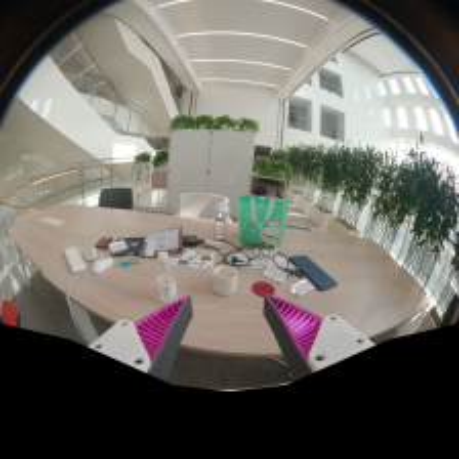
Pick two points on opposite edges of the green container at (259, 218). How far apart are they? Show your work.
Physical span: about 24.2 cm
Edge pixels: (238, 218), (283, 223)
Apparent span = sqrt((283 - 238)^2 + (223 - 218)^2) = 45 px
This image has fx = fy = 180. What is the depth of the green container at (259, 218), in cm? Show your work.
Distance from the camera = focal length * physical span / apparent span = 180 * 24.2 / 45 = 96.8 cm
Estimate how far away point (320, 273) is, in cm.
74.0
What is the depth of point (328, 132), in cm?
599.5
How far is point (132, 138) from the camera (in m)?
4.031
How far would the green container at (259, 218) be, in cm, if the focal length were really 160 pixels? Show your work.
Distance from the camera = focal length * physical span / apparent span = 160 * 24.2 / 45 = 86.0 cm
